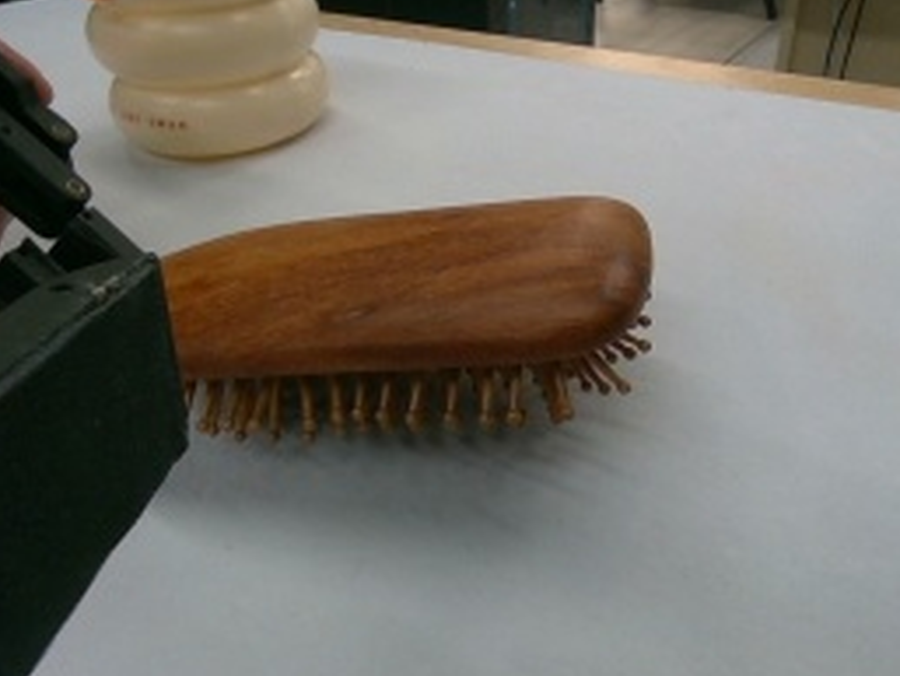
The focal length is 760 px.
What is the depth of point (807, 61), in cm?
149.1
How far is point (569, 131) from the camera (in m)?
0.366
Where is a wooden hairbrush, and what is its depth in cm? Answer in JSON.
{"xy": [400, 320], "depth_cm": 16.4}
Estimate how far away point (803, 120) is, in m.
0.366
